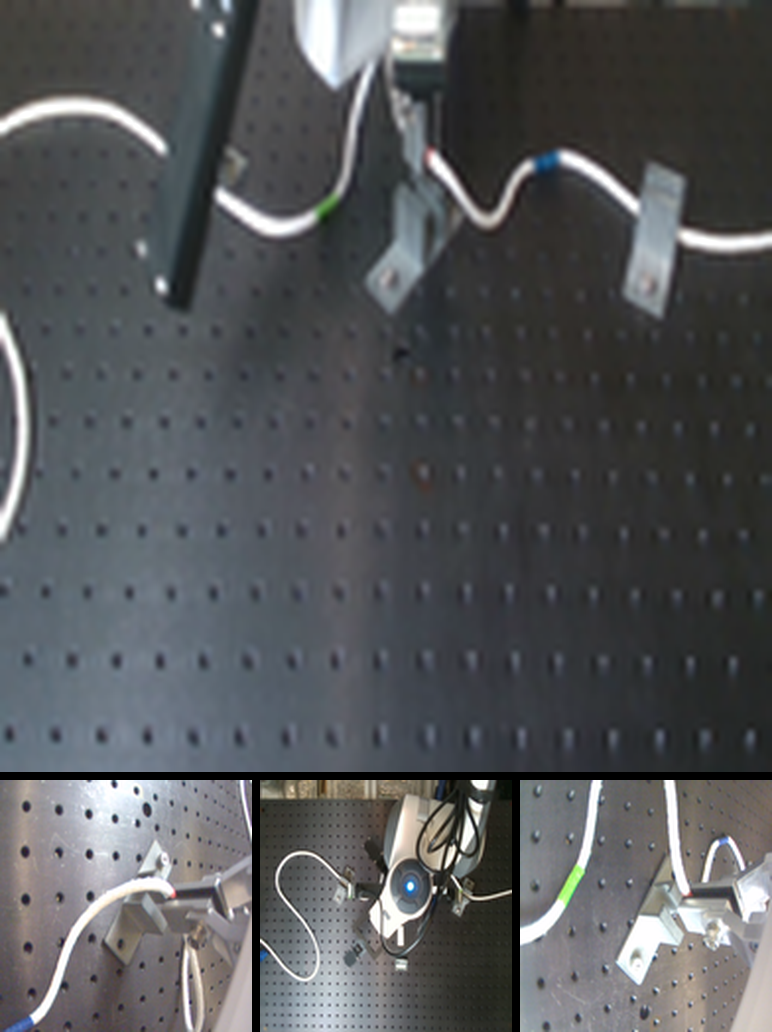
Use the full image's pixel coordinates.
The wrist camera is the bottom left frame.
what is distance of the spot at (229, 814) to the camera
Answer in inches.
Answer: ~11.8 in
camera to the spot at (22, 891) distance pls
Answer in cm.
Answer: ~12.6 cm
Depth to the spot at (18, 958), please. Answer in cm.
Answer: ~12.4 cm
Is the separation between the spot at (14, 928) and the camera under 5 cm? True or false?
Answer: false
